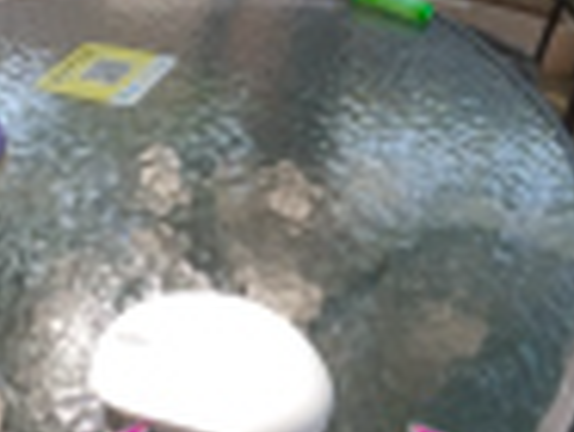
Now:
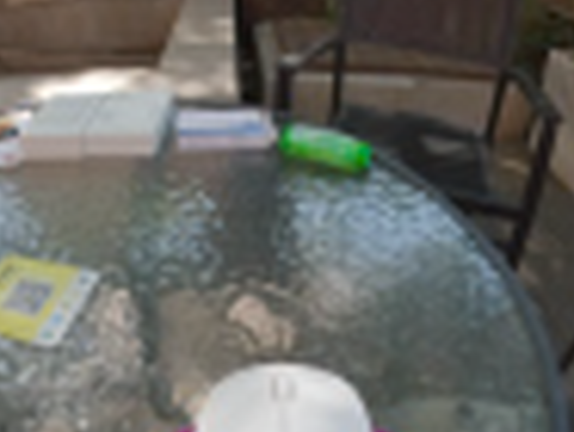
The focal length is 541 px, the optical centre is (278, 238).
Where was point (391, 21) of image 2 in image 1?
out of view
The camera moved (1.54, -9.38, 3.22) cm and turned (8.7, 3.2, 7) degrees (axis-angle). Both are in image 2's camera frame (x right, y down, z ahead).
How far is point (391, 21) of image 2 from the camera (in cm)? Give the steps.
In image 1: out of view, so can't triangulate
Depth ≈ 135.0 cm
